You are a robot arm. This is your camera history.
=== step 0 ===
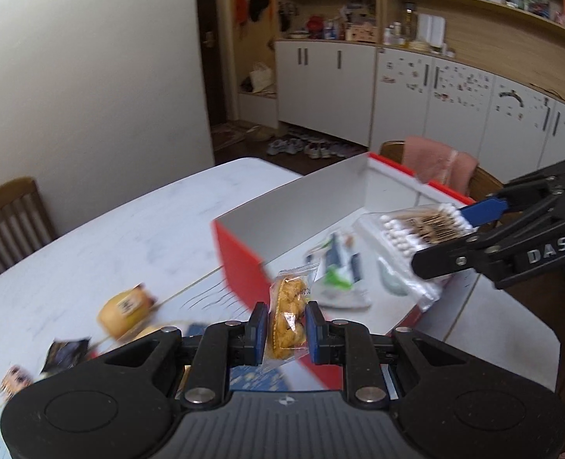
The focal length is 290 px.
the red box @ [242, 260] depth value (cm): 28.2
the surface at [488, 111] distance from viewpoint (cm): 125.9
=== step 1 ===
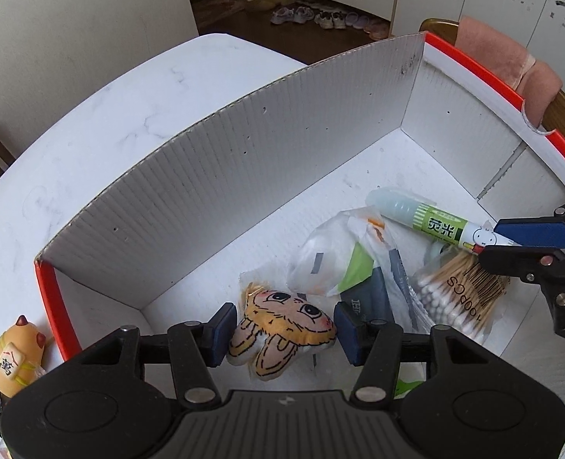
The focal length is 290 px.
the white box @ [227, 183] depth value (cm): 15.7
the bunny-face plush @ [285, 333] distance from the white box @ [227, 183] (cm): 8.5
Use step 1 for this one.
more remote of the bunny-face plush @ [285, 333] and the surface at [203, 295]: surface at [203, 295]
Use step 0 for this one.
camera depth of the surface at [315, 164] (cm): 220.0
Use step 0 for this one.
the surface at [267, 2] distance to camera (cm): 211.2
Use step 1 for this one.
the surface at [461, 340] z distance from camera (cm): 7.7
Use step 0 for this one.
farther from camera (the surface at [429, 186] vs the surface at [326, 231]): surface at [326, 231]
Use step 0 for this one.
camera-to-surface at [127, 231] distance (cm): 45.6
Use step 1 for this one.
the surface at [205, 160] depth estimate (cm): 13.6
